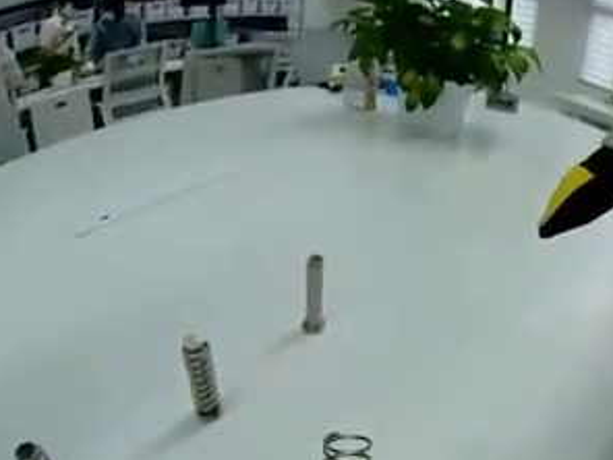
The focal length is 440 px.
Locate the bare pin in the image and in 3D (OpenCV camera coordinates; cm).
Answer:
[313, 293], at (0.5, 4.3, 29.9)

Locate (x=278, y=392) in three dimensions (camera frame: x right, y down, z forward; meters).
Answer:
(-0.018, 0.100, 0.259)

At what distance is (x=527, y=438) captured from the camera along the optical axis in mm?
221

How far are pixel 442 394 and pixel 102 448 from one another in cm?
21.7

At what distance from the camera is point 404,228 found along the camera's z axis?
47.0 centimetres

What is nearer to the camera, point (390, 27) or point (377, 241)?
point (377, 241)

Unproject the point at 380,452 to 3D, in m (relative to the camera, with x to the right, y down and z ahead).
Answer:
(0.040, 0.122, 0.217)

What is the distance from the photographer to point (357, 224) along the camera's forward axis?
18.69 inches

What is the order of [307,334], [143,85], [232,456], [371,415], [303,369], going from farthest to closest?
[143,85] > [307,334] > [303,369] > [371,415] > [232,456]

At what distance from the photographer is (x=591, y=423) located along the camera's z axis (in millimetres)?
227

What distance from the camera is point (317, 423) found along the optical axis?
23.6 centimetres

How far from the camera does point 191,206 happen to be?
524mm

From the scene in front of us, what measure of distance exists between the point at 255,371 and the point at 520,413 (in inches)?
7.03

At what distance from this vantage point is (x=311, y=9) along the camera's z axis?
6.442m

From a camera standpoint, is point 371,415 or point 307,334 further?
point 307,334

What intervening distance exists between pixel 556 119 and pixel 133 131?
4.859 feet

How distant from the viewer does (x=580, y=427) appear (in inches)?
8.86

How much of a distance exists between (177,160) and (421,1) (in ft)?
1.827
